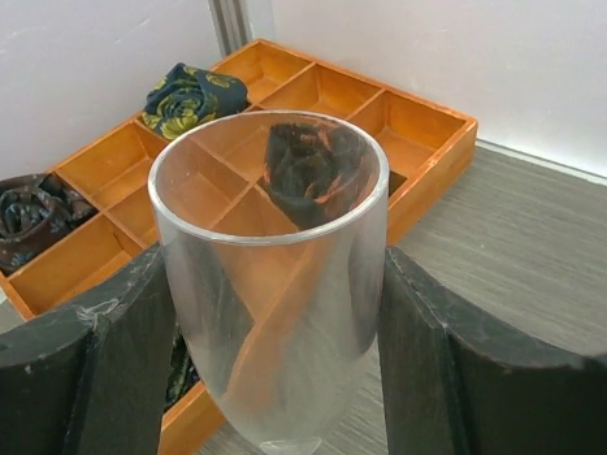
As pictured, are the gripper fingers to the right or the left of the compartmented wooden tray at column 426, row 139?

Left

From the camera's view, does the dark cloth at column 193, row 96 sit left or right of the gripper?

Left

